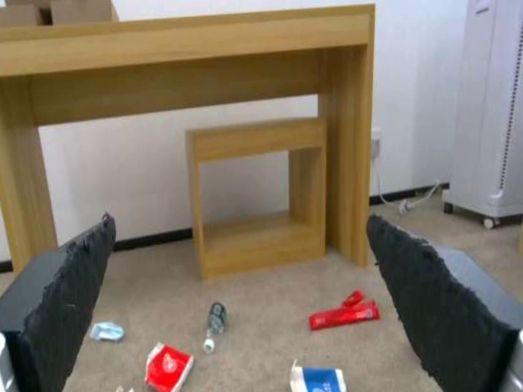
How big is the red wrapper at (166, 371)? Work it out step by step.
Actual size ~ 10.6 cm
Edges: (146, 363), (184, 380)
Size in pixels = sqrt((184 - 146)**2 + (380 - 363)**2) = 42 px
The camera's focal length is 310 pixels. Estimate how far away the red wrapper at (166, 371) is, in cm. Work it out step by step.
Depth = focal length * actual size / size in pixels = 310 * 10.6 / 42 = 78.2 cm
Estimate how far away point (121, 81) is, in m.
1.305
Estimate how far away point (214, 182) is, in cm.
174.4
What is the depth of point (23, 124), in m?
1.166
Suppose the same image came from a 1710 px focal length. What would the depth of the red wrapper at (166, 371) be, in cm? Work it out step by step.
Depth = focal length * actual size / size in pixels = 1710 * 10.6 / 42 = 431.6 cm
